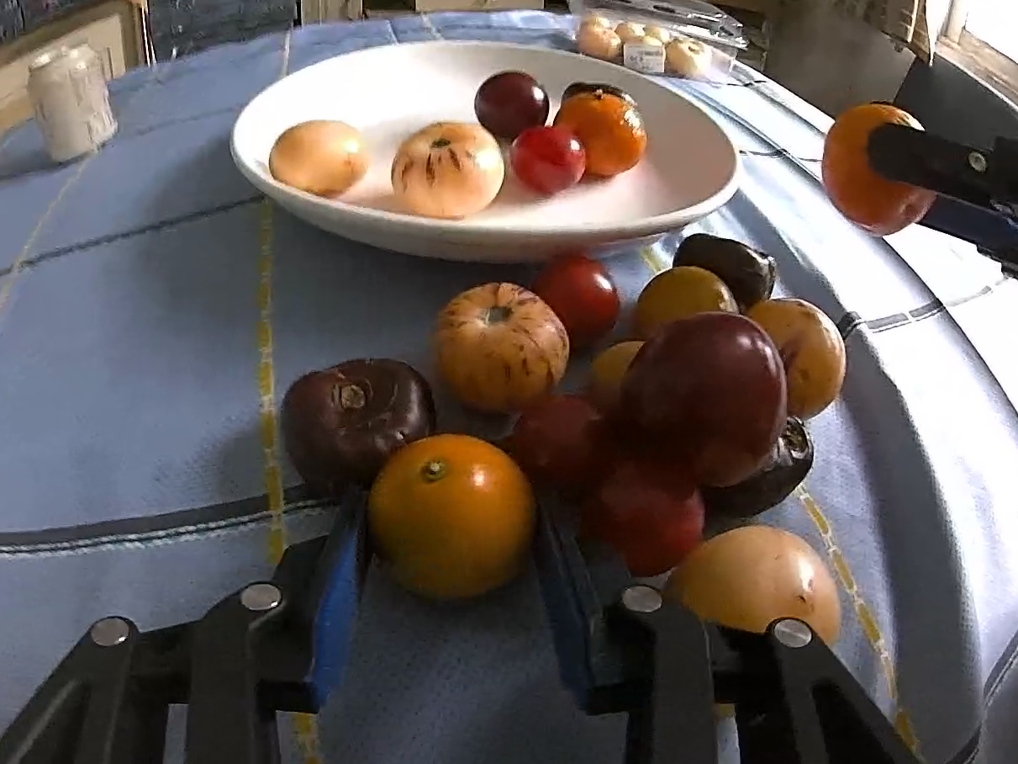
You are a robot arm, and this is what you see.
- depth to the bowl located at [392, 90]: 11.8 inches.
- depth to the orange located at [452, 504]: 4.1 inches.
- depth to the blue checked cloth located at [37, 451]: 5.5 inches.
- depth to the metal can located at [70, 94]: 10.3 inches.
